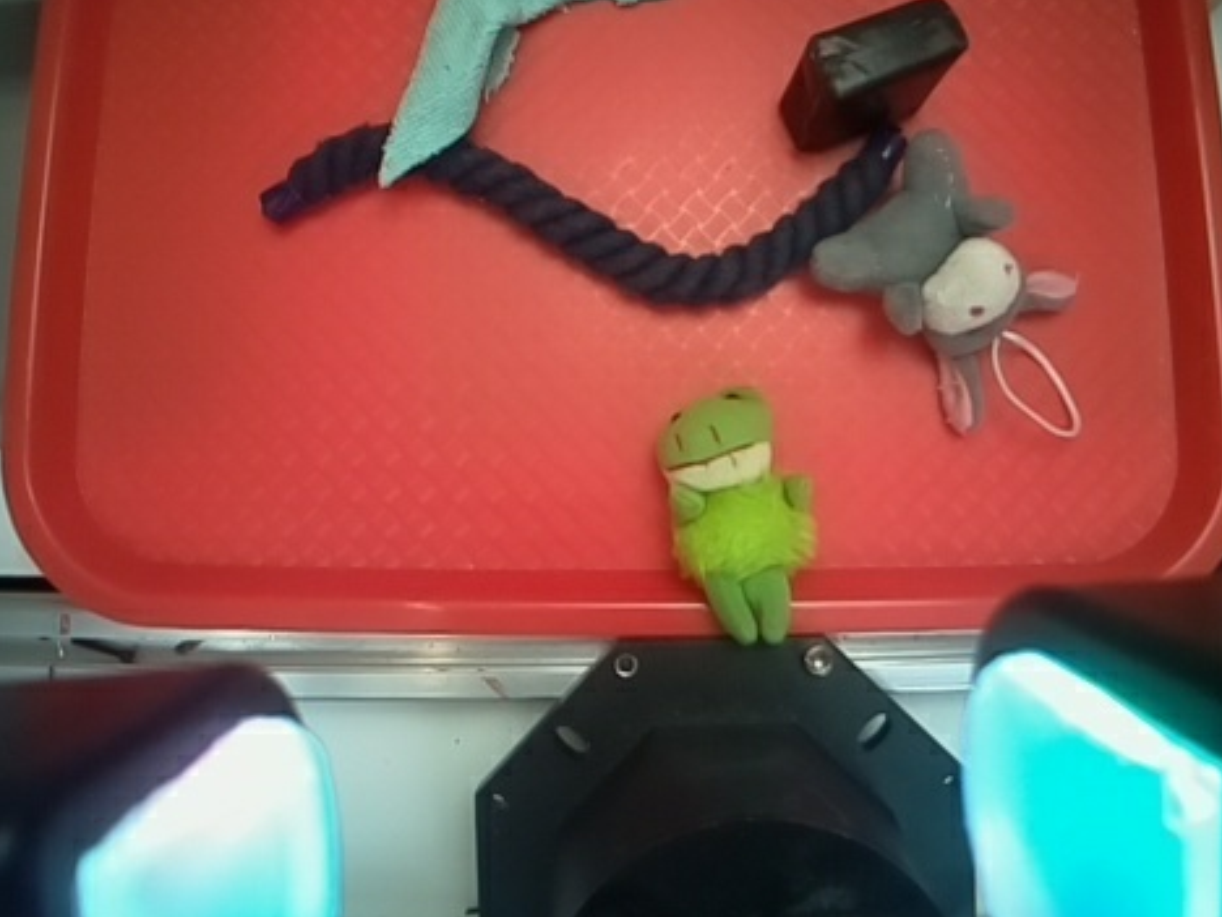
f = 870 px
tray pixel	(129, 440)
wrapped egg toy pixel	no wrapped egg toy visible
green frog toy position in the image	(732, 505)
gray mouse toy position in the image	(941, 262)
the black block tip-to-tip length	6.0 cm
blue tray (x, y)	not in this picture
